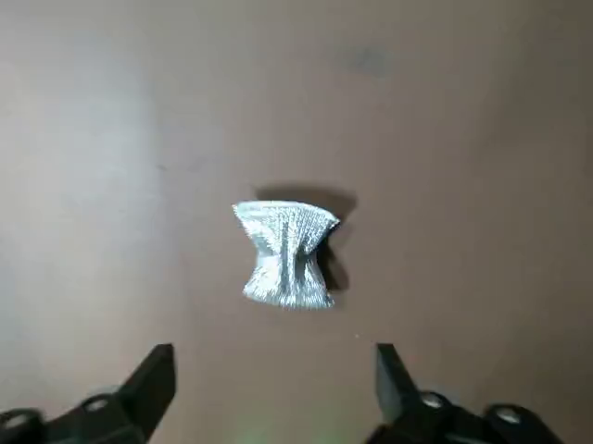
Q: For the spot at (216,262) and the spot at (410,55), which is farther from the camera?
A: The spot at (216,262)
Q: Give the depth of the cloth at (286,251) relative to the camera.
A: Approx. 29.8 centimetres
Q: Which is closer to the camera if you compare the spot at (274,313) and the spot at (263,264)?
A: The spot at (263,264)
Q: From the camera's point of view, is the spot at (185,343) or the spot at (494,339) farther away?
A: The spot at (185,343)
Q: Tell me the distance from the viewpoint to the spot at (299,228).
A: Approx. 29.1 centimetres
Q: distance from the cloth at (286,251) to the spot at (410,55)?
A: Approx. 17.0 centimetres
